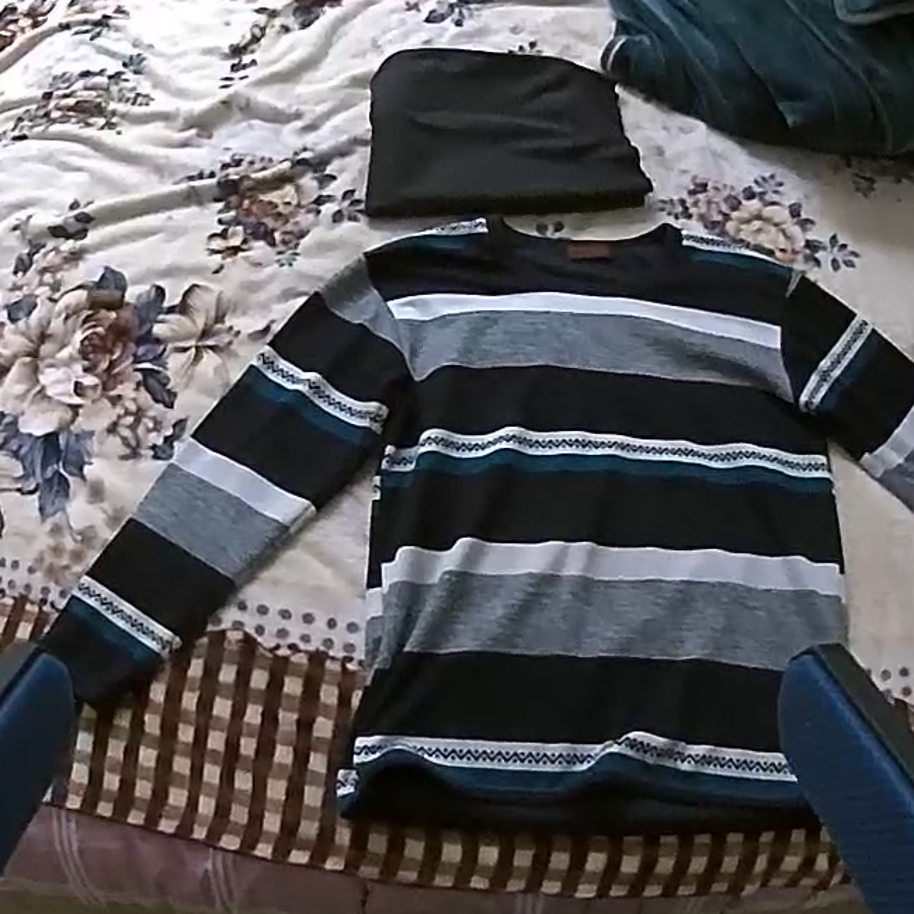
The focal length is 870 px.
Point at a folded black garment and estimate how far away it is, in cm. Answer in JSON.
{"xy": [501, 136], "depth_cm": 93.9}
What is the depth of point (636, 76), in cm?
100.3
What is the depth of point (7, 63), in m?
1.147
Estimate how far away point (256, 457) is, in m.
0.751
